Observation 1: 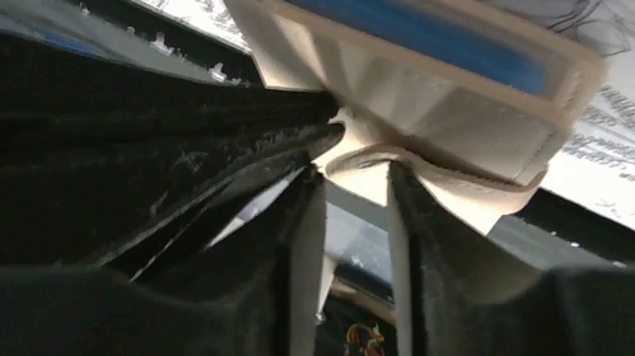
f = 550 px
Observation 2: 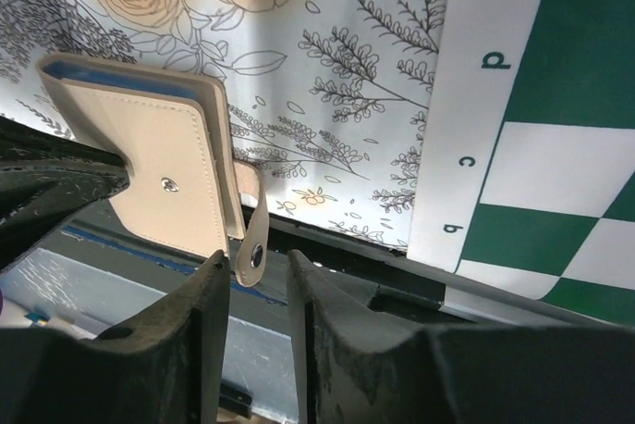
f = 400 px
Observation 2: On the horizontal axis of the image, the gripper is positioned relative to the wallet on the right.
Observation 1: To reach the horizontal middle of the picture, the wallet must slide left.
